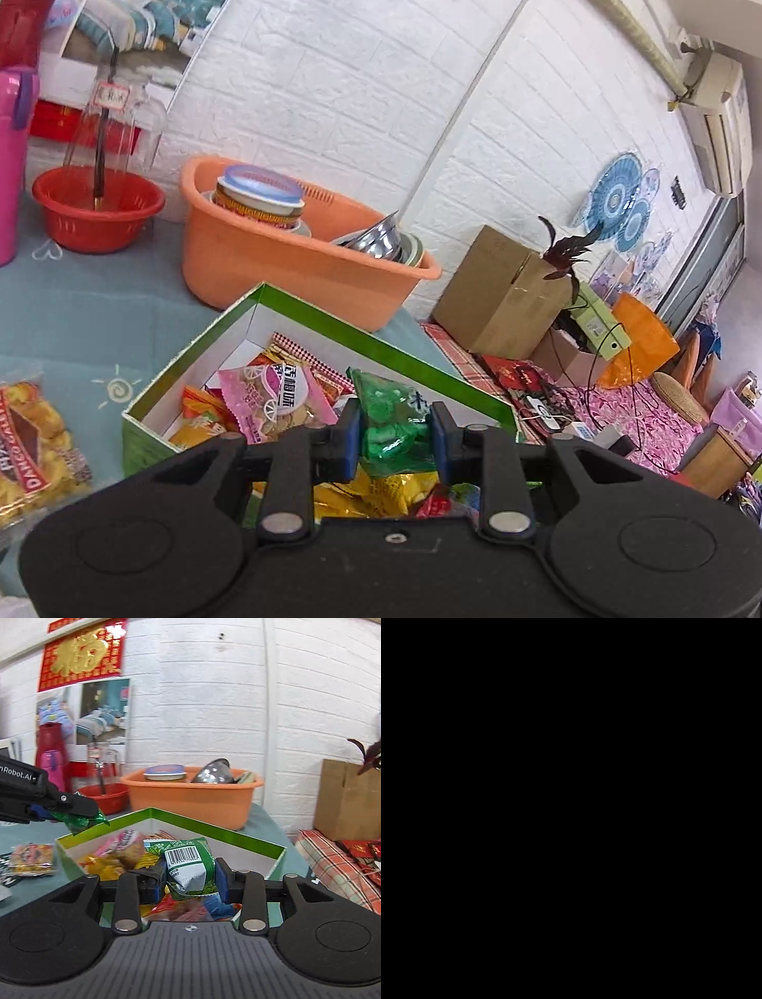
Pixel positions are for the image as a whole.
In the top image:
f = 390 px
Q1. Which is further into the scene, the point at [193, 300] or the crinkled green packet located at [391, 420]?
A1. The point at [193, 300]

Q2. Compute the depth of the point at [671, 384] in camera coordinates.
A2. 147.3 cm

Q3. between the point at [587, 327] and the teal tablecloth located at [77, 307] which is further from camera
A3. The point at [587, 327]

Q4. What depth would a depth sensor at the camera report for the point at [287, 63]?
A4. 46.5 cm

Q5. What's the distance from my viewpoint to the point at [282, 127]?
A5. 52.2 cm

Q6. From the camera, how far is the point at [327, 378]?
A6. 34.4 cm

